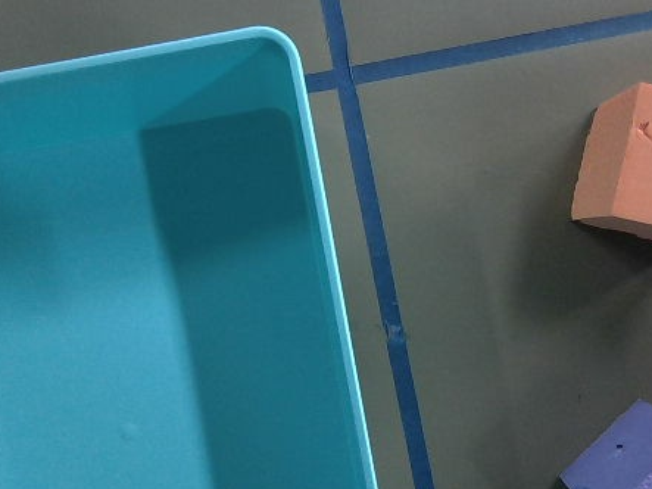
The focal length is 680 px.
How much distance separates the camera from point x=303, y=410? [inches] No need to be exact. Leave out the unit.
14
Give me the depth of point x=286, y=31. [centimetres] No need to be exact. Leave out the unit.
36
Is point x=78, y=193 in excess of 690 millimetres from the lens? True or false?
False.
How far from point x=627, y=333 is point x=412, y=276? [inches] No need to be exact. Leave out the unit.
5
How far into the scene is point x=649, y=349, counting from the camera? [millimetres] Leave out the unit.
357
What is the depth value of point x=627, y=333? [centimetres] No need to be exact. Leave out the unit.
36
